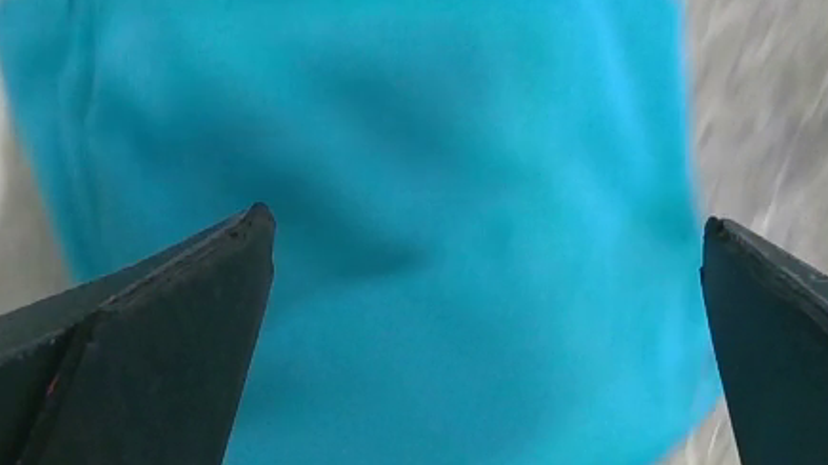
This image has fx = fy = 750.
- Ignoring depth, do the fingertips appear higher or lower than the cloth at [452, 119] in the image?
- Lower.
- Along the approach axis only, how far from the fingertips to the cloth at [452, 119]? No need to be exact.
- Approximately 85 mm.
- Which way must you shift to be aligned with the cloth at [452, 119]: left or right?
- Left.
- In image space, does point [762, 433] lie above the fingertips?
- No.
